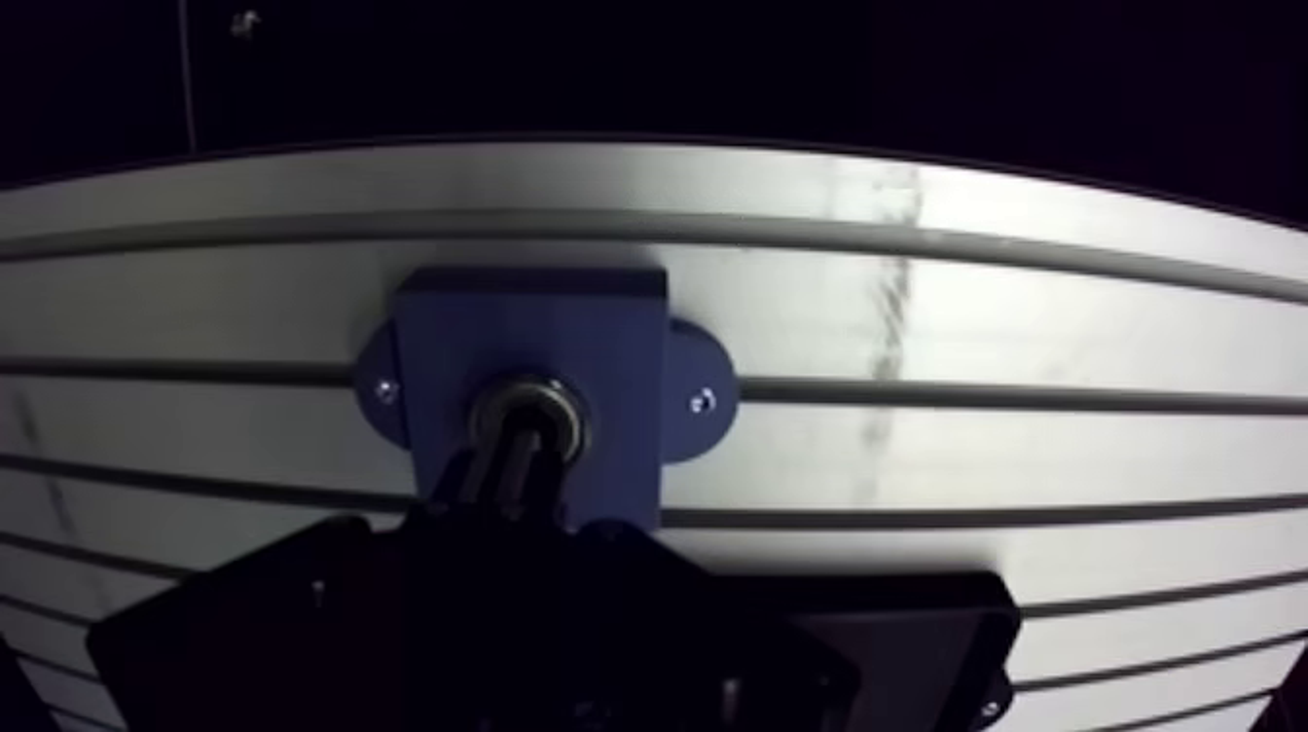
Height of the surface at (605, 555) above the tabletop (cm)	11.2
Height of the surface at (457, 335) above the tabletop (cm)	2.4
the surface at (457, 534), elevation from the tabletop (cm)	11.3
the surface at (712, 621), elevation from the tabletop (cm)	12.7
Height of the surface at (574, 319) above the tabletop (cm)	2.4
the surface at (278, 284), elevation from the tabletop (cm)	0.0
